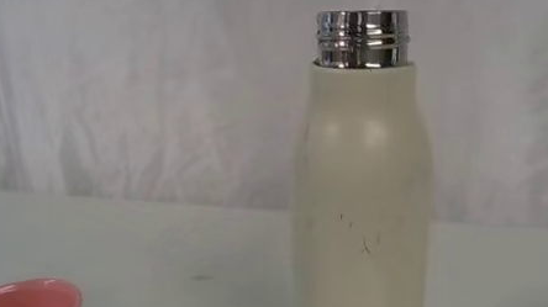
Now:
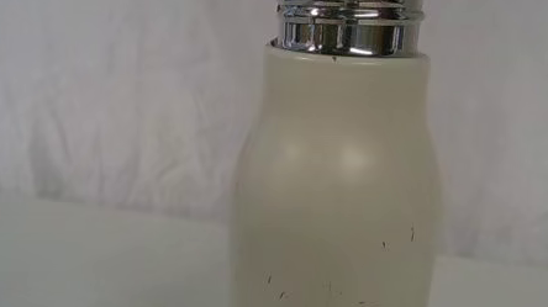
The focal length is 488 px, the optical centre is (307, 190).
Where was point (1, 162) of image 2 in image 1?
[33, 167]
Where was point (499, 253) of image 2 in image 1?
[484, 219]
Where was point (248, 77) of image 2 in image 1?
[260, 79]
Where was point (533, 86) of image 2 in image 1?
[505, 75]
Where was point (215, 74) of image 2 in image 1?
[230, 78]
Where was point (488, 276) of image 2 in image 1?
[476, 236]
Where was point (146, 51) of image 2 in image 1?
[166, 60]
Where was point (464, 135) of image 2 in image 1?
[450, 119]
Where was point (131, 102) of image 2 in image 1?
[154, 107]
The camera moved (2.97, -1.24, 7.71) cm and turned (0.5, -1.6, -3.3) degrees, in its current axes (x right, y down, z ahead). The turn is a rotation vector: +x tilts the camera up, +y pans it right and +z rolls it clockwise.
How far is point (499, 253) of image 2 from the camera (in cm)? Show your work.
Match in image 1: (484, 219)
Lens distortion: small
With the camera's turn undone = (484, 219) rotated by (-0.5, 1.6, 3.3) degrees = (498, 234)
Disparity in y = 234 - 253 = -19 px
Pixels from centre = 234 - 190 = 44 px
Depth = (focal length * move down - pixels from centre * move ahead) / disparity = (488 * (-1.24) - 44 * 7.71) / (-19) = (-605.12 - 339.24) / (-19) = -944.36 / (-19) = 49.7 cm
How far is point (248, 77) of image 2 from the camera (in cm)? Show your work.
Match in image 1: (260, 79)
Lens distortion: small
With the camera's turn undone = (260, 79) rotated by (-0.5, 1.6, 3.3) degrees = (280, 82)
Disparity in x = 280 - 248 = 32 px
Pixels from centre = 280 - 307 = -27 px
Depth = (focal length * move right - pixels from centre * move ahead) / disparity = (488 * 2.97 - (-27) * 7.71) / 32 = (1449.36 - (-208.17)) / 32 = 1657.53 / 32 = 51.8 cm
